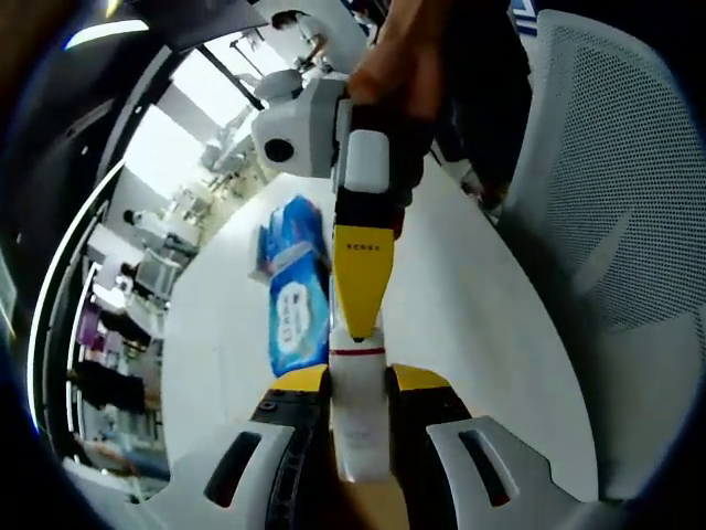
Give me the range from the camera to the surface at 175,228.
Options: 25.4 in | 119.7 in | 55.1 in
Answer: 119.7 in
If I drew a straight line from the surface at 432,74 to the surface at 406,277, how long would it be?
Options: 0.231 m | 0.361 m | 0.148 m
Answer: 0.231 m
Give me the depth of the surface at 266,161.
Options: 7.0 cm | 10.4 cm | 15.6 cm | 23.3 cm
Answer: 15.6 cm
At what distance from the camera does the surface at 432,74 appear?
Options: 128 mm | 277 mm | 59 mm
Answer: 128 mm
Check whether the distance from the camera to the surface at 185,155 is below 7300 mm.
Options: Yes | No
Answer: Yes
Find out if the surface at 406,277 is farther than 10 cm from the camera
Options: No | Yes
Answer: Yes
